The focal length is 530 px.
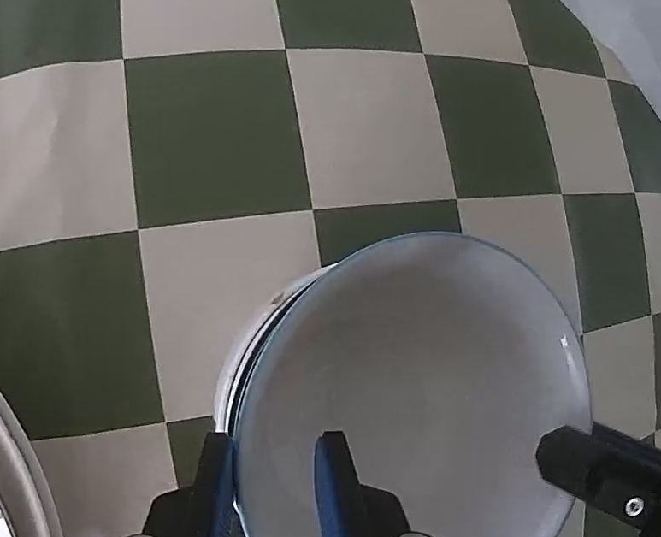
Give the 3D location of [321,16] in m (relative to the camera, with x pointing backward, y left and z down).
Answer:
(-0.239, 0.001, -0.124)

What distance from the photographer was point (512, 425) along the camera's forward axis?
0.508ft

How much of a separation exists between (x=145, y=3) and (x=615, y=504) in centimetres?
26.6

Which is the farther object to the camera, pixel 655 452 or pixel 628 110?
pixel 628 110

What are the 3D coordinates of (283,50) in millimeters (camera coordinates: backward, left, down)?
(-230, 20, -102)

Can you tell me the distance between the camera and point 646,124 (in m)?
0.317

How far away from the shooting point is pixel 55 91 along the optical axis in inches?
7.64

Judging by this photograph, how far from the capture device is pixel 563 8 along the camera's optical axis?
30.2cm

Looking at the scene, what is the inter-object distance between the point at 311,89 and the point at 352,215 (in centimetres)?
6.2

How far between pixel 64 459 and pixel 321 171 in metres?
0.164

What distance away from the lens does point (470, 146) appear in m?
0.259

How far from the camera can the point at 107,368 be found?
0.191 metres

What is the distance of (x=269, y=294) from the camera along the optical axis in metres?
0.216

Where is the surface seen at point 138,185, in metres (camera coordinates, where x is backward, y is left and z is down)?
(-0.203, 0.078, -0.035)

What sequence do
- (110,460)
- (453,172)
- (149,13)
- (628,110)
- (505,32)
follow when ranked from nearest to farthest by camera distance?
(110,460)
(149,13)
(453,172)
(505,32)
(628,110)

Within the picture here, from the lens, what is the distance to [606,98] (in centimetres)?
30.4

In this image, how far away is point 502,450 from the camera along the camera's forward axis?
0.507 feet

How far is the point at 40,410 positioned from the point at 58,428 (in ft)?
0.035

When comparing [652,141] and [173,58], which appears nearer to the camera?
[173,58]

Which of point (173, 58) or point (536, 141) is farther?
point (536, 141)

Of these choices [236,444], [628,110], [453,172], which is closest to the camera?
[236,444]

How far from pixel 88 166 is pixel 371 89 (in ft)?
0.441

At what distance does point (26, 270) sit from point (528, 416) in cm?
19.2
